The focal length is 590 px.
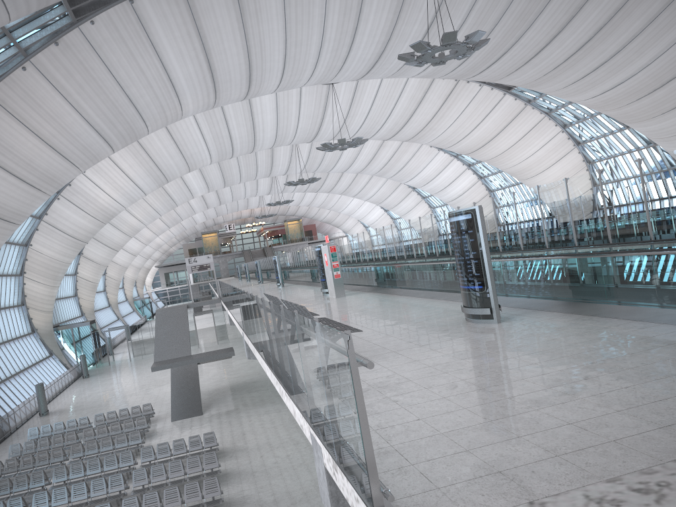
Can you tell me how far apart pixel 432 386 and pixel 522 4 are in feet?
97.4

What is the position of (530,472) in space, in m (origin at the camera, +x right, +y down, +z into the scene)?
(1.18, 1.34, 3.58)

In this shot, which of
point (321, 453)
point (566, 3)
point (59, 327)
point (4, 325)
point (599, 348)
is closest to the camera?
point (321, 453)

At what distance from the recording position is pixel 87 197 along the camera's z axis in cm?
4373

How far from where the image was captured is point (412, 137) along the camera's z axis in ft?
179

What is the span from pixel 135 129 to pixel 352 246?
13352 mm

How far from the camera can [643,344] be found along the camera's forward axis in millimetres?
6320

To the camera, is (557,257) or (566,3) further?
(566,3)

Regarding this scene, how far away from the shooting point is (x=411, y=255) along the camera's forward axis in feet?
65.7

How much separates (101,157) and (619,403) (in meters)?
31.7

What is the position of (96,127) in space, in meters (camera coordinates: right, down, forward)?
(-11.64, -6.10, 28.25)

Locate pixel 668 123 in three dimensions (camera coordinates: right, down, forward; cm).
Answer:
(2177, -859, 3858)

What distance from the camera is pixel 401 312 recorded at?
1271 centimetres

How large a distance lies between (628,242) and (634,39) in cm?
2919

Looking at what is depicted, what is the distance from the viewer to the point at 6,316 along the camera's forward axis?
39.8 m

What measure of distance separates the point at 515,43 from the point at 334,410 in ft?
110

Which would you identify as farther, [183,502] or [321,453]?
[183,502]

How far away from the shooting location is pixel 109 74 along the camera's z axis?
26069 millimetres

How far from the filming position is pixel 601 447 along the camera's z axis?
3.78m

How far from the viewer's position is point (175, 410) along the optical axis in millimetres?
27907

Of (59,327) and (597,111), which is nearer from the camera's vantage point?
(597,111)

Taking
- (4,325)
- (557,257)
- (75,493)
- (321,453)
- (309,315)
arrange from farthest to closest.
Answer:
(4,325), (75,493), (557,257), (309,315), (321,453)

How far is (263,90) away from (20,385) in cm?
2369
